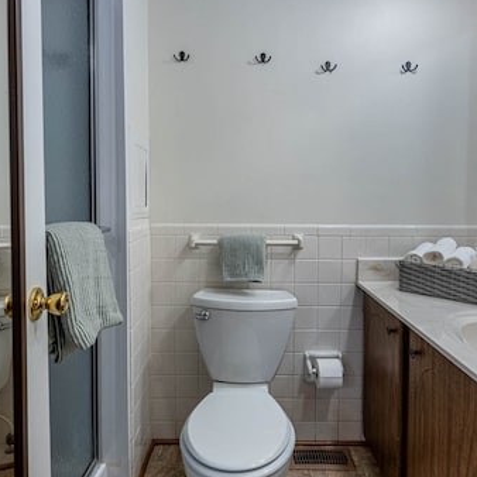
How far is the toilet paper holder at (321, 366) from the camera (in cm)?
179.2
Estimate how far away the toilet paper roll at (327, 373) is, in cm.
170.5
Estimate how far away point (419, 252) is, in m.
1.638
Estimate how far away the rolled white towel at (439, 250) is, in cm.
160.0
